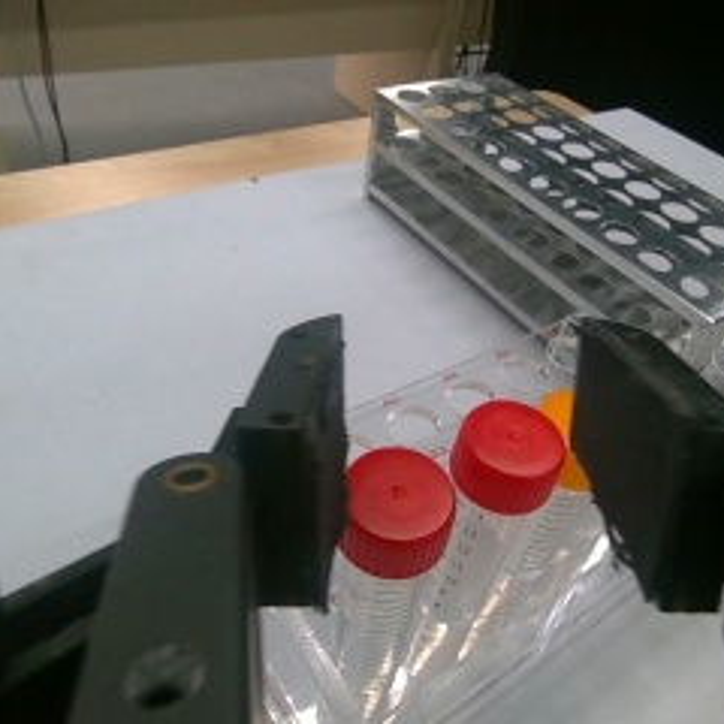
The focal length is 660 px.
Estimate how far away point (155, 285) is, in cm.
34.5
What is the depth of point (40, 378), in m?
0.287
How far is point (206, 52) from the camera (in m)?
1.519
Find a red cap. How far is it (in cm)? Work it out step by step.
Pixel: (402, 505)
Opposite edges: (393, 578), (405, 449)
Apparent size = √((405 - 393)² + (578 - 449)²) = 130 px
Real size ≈ 2.2 cm
Distance = focal length · real size / apparent size = 660 · 2.2 / 130 = 11.2 cm
